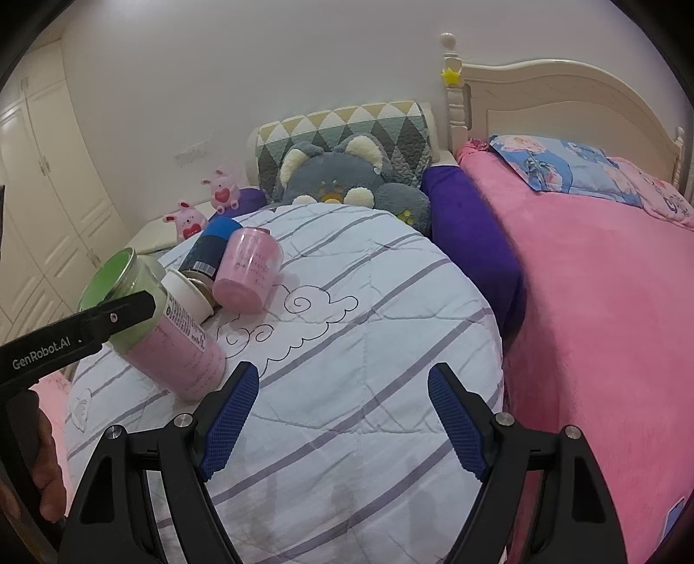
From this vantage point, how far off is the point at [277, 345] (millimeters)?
~230 millimeters

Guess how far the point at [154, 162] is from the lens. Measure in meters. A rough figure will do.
~1.13 meters

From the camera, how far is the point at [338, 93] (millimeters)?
~854 millimeters

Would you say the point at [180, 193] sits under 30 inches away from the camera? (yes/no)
no

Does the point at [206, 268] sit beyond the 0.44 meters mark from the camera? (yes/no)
no

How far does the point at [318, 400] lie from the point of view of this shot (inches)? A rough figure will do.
~7 inches

